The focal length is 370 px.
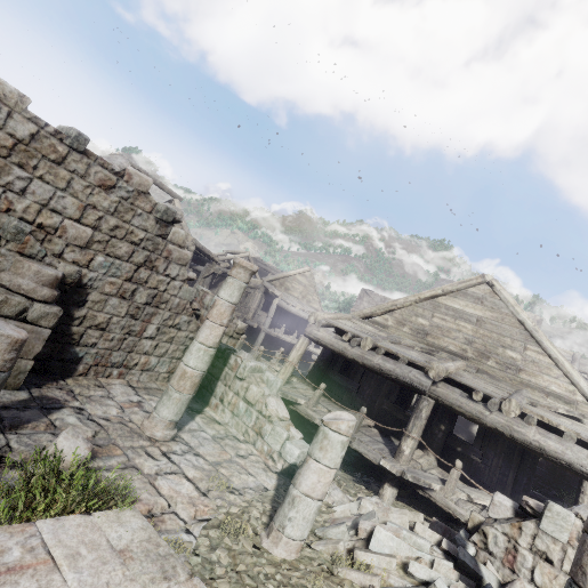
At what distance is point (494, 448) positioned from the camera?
10507 mm

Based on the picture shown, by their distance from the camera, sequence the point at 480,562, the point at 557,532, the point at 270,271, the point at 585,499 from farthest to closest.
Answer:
the point at 270,271 > the point at 585,499 > the point at 480,562 > the point at 557,532

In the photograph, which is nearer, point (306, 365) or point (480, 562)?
point (480, 562)

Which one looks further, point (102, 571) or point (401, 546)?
point (401, 546)

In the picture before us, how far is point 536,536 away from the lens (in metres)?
6.11

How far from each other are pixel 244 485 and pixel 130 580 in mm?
3872

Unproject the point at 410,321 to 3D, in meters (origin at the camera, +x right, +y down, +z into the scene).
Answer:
(4.31, 0.97, 13.27)

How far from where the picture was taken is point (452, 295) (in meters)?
12.6

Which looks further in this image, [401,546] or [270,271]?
[270,271]

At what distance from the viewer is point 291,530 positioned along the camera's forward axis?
5664mm

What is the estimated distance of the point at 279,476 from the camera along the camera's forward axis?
8643mm

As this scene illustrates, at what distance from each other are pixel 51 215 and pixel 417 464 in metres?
10.3

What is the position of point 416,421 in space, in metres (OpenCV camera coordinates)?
(3.21, 3.29, 9.60)

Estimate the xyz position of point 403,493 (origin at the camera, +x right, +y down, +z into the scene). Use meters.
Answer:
(3.10, 5.54, 10.50)

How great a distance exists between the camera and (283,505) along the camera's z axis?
5.88 metres

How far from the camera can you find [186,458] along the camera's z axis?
7.53 m

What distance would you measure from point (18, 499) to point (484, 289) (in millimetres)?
12394

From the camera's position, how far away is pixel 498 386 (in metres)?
10.1

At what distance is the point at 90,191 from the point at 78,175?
1.22ft

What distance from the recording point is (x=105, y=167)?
770cm

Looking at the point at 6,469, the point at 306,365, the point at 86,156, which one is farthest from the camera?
the point at 306,365

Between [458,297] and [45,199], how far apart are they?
39.1 ft

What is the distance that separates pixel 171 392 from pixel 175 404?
0.85 ft
